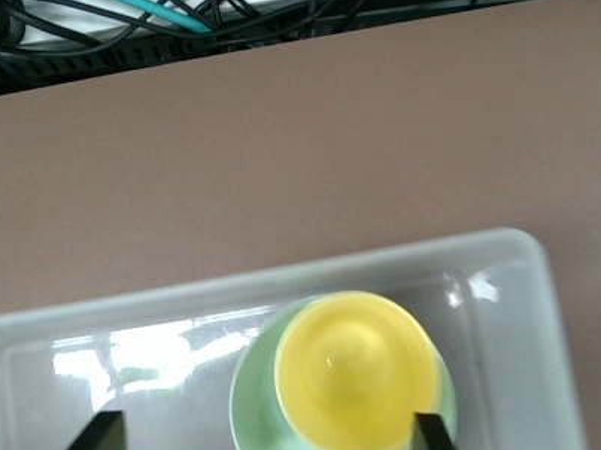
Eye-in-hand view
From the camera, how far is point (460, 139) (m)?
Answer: 0.370
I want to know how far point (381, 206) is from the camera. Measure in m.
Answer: 0.366
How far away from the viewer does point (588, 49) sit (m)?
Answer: 0.376
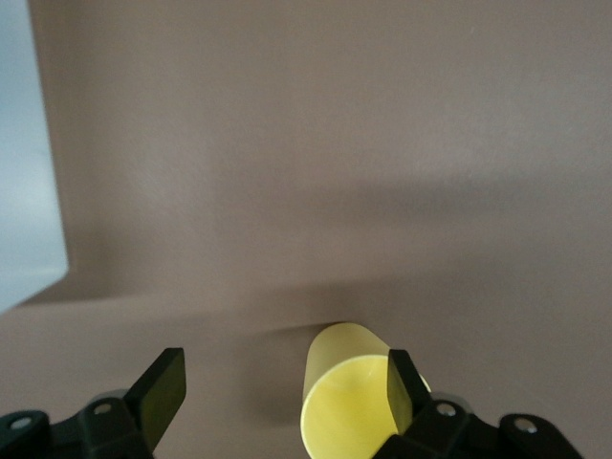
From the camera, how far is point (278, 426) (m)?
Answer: 0.283
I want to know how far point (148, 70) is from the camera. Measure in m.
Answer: 0.249
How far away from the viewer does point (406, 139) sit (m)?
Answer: 0.266
